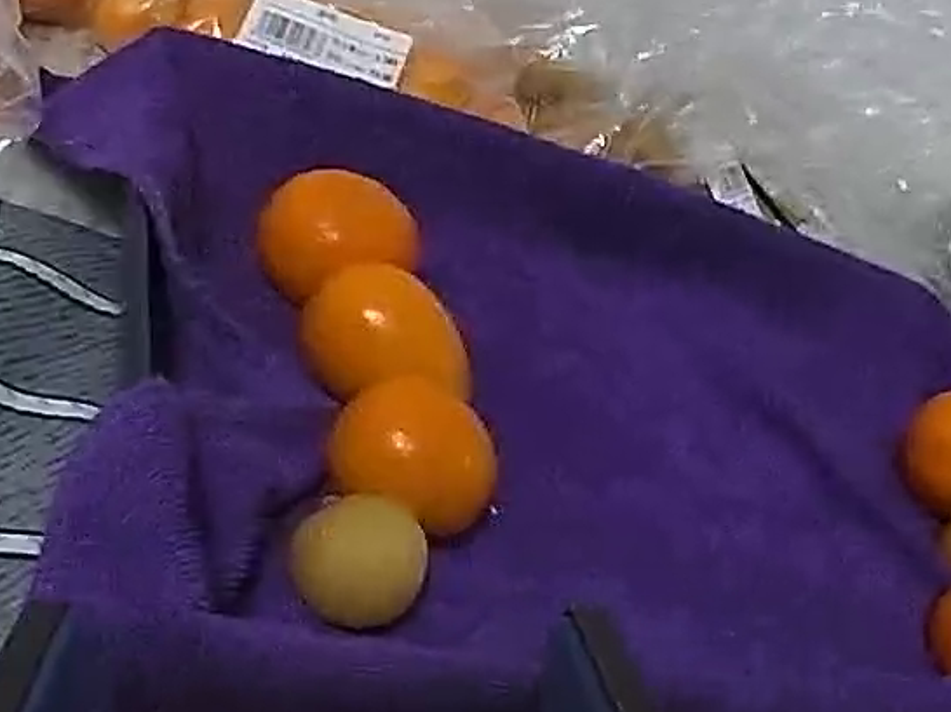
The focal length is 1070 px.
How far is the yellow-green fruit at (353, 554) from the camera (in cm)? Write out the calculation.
True size ≈ 2.5 cm
Endpoints: (311, 512), (408, 609)
Size in the image = √((408 - 311)² + (609 - 512)²) = 137 px
Depth = focal length · true size / size in the image = 1070 · 2.5 / 137 = 19.5 cm
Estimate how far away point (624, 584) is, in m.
0.234
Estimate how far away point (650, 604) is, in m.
0.231
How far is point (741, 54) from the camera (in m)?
0.433
